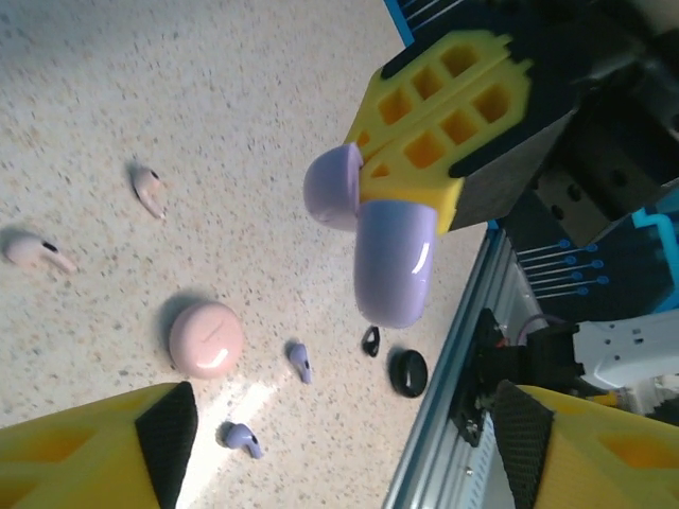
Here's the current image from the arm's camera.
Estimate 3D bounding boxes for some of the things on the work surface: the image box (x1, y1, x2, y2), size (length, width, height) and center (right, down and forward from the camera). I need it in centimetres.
- pink earbud: [133, 168, 166, 218], [3.1, 1.0, 1.6], [-12.0, -3.8, 25.9] cm
- pink earbud case: [170, 302, 244, 379], [4.6, 4.3, 2.1], [-8.7, 5.5, 26.3] cm

